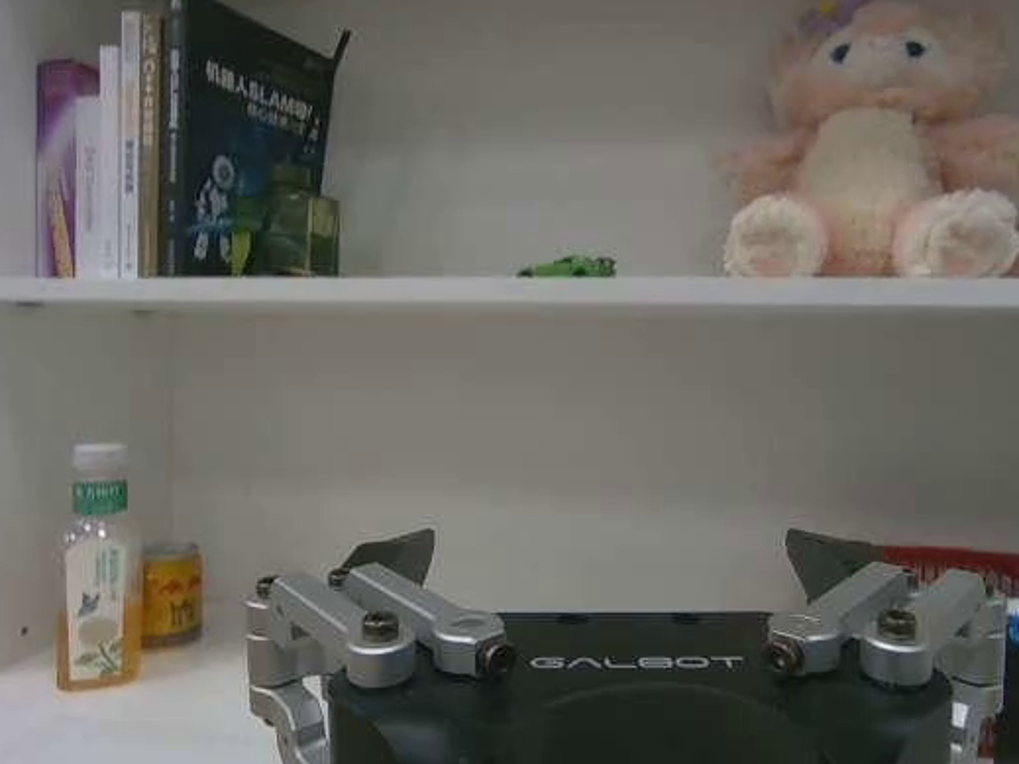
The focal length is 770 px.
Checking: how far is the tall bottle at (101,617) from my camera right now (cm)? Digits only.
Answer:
64.5
